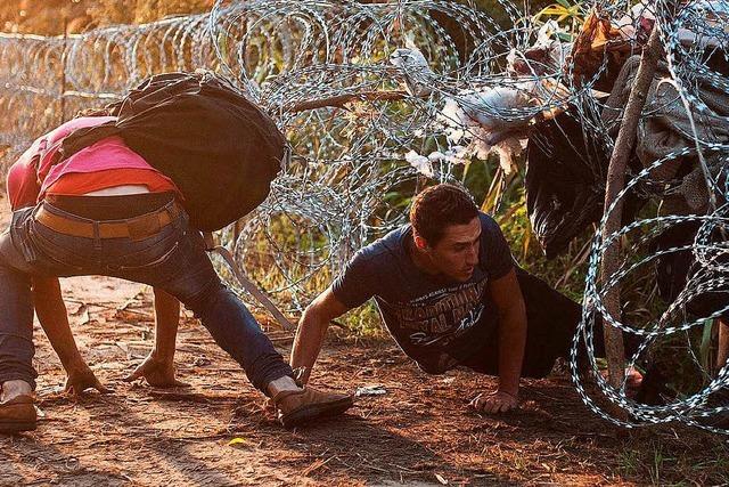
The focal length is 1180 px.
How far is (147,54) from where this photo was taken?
7715mm

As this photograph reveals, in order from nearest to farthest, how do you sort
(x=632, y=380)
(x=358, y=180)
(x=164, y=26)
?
(x=632, y=380) < (x=358, y=180) < (x=164, y=26)

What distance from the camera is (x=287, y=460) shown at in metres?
4.12

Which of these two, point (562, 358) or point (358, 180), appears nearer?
point (562, 358)

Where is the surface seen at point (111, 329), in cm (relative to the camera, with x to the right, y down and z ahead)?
(-150, 51, 699)

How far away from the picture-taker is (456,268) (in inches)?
177

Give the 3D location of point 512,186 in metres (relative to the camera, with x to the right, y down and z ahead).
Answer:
(0.93, -0.36, 7.41)

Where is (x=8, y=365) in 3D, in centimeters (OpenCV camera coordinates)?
(-129, 44, 427)

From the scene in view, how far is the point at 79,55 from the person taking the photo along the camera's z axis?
37.4 feet

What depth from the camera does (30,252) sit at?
4301mm

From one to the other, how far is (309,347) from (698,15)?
198 centimetres

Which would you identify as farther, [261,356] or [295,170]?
[295,170]

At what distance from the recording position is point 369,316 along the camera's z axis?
23.0 ft

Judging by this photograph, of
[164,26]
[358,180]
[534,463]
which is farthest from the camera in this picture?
[164,26]

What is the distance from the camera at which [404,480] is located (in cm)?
394

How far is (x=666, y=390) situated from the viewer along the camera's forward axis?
201 inches

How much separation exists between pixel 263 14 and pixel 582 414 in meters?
2.82

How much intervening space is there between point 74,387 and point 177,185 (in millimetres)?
1168

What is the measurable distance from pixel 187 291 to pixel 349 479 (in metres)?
0.98

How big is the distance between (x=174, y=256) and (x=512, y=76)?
1769mm

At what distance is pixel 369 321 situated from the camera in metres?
6.96

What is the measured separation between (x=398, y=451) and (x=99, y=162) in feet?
4.94

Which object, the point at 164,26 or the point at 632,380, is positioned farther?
the point at 164,26
